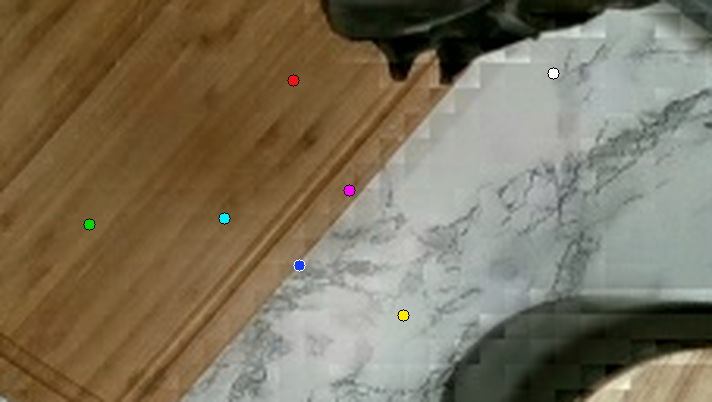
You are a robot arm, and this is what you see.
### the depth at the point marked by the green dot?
About 0.472 metres.

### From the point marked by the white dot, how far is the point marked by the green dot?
roughly 0.248 metres

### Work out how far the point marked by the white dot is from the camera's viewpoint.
Depth: 0.512 metres.

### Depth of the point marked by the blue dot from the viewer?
It's 0.495 metres away.

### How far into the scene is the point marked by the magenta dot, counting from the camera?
It's about 0.483 metres away.

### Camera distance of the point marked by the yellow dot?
0.497 metres from the camera.

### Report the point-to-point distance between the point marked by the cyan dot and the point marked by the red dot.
Somewhere around 0.077 metres.

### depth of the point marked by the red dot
Close to 0.485 metres.

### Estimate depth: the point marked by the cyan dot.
0.477 metres from the camera.

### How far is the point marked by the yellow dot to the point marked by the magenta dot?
Roughly 0.071 metres in a straight line.

